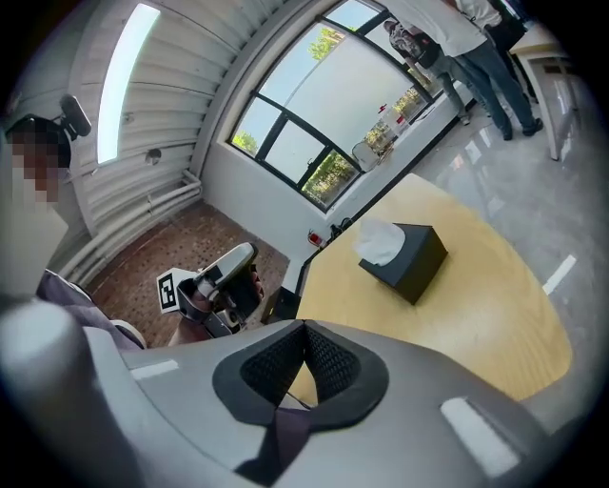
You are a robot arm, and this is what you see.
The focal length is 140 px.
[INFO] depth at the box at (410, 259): 19cm
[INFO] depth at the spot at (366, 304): 30cm
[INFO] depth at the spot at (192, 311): 16cm
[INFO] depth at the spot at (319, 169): 214cm
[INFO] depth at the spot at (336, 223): 232cm
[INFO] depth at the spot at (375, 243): 26cm
